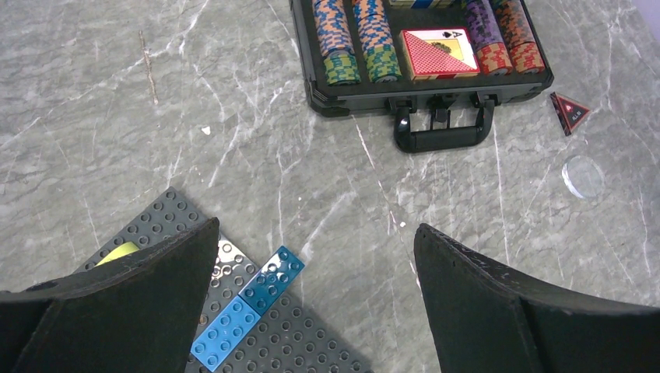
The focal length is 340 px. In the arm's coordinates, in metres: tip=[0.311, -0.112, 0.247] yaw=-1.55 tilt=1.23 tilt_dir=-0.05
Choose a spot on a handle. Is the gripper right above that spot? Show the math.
Handle: pixel (432, 140)
Where the gripper would land: (284, 270)
Gap right in the picture ≈ 0.175 m
Gap up in the picture ≈ 0.164 m
Picture right, in the arm's axes = (cos(yaw), sin(yaw)) = (cos(-1.55), sin(-1.55)) = (0.021, -1.000)
Picture up, in the arm's axes = (-sin(yaw), cos(yaw)) = (1.000, 0.021)
Move = gap right × picture right + gap up × picture up = 0.175 × (0.021, -1.000) + 0.164 × (1.000, 0.021) = (0.168, -0.172) m
New position = tip + move = (0.311, -0.112) + (0.168, -0.172) = (0.479, -0.284) m
Length of the move = √(0.168² + (-0.172)²) = 0.240 m
Lined up (within 0.02 m)? 0.240 ≥ 0.02, so no
